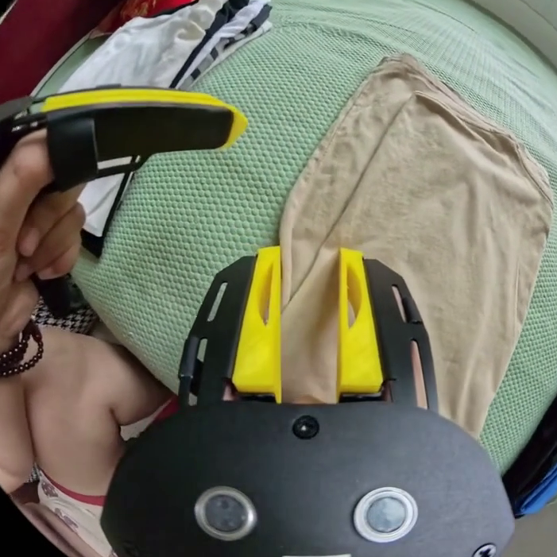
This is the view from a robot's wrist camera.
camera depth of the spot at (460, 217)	151 mm.
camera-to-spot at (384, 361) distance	64 mm.
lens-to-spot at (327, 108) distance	176 mm.
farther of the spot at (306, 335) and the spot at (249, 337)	The spot at (306, 335).
